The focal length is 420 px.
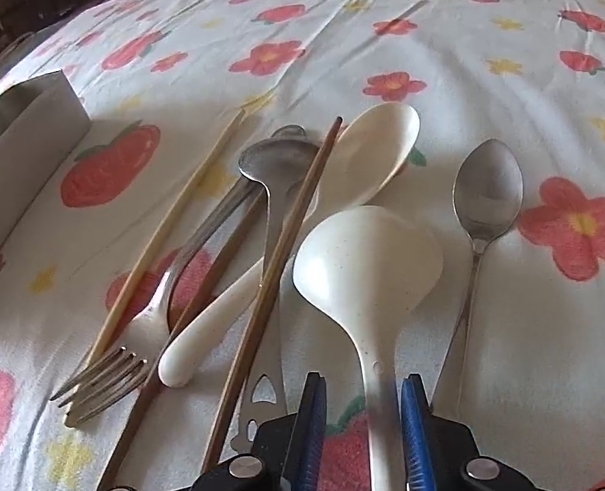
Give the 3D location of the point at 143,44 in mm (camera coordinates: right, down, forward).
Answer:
(-182, -224, 407)

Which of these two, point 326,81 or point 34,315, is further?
point 326,81

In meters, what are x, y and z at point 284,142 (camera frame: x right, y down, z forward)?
(-0.010, -0.052, 0.208)

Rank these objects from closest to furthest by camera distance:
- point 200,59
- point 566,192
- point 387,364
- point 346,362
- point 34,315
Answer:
point 387,364 → point 346,362 → point 566,192 → point 34,315 → point 200,59

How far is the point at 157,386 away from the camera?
5.83 inches

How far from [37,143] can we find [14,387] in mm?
173

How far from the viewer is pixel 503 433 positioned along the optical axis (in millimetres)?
109

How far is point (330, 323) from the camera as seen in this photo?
148 millimetres

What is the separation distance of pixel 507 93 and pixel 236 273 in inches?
7.09

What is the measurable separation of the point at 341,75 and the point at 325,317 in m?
0.171

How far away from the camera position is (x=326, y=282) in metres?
0.134

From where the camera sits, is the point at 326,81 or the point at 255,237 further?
the point at 326,81

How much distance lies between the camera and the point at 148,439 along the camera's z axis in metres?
0.136

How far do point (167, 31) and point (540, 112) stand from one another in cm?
38.8

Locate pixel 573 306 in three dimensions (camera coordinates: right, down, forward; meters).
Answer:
(0.097, 0.021, 0.128)

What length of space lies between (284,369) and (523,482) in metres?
0.092

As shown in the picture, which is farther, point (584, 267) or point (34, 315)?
point (34, 315)

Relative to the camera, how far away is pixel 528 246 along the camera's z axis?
0.486 feet

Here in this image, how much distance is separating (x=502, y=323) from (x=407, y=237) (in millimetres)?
45

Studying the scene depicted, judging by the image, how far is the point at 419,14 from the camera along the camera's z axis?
0.302m

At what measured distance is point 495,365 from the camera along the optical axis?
0.405 ft

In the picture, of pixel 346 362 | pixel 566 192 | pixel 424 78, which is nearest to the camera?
pixel 346 362

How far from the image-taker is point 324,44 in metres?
0.291
